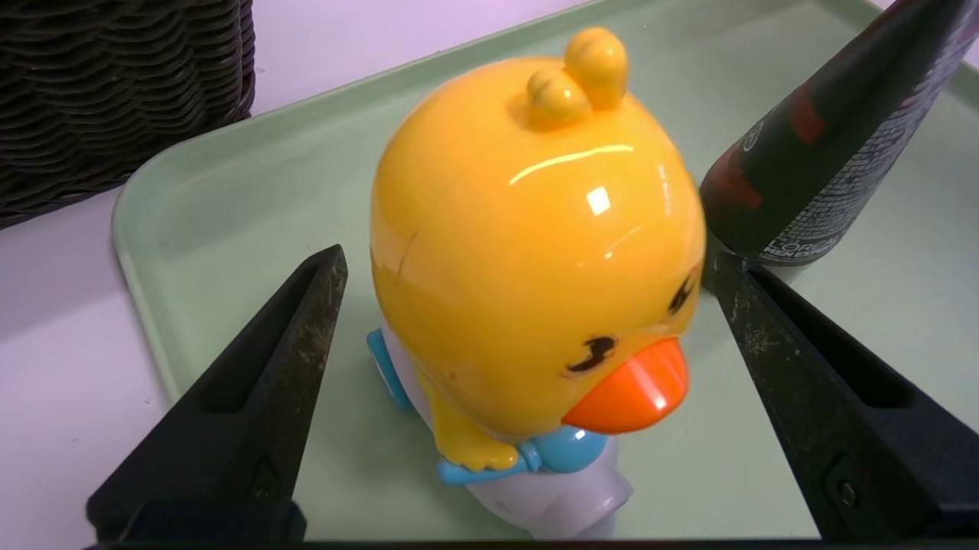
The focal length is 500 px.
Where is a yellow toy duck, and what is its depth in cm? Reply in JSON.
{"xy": [536, 253], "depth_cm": 5.7}
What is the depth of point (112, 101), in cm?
15.7
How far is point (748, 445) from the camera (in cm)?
15.9
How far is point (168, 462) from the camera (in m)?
0.065
